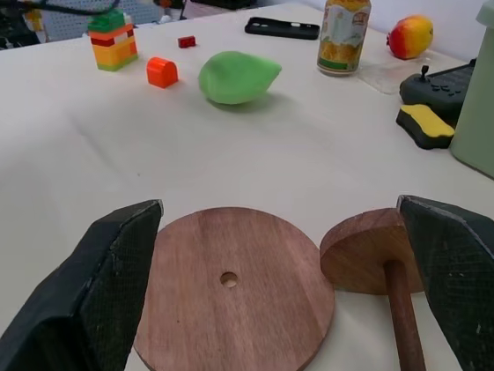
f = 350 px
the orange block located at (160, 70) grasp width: 0.041 meters
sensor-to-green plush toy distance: 0.417 meters
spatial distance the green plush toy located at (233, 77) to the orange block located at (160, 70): 0.125 meters
